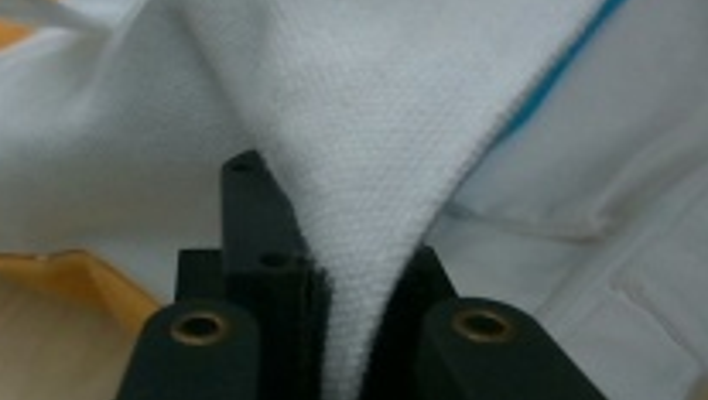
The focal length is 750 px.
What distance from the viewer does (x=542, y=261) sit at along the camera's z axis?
22.1cm

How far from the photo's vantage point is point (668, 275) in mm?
215

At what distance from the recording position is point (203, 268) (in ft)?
0.303

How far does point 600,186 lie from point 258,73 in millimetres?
147

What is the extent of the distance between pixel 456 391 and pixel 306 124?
0.045m

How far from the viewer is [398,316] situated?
0.087 meters

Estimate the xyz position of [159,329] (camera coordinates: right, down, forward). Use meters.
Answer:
(-0.019, 0.012, 0.070)

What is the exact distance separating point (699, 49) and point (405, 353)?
21.6 cm

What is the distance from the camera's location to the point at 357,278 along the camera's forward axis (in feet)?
0.282

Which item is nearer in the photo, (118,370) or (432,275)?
(432,275)

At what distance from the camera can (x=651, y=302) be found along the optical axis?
0.210 meters

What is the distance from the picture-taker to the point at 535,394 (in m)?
0.067

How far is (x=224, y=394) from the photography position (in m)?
0.063

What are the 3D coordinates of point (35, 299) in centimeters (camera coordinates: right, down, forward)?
(-12.3, 3.9, 27.5)

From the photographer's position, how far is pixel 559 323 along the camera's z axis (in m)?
0.203

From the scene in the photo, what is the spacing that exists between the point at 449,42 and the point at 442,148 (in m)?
0.019

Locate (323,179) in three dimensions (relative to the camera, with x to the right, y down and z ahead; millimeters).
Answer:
(-4, -3, 93)

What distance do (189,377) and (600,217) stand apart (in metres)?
0.184

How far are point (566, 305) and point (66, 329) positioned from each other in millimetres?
171

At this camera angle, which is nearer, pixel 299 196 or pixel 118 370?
pixel 299 196
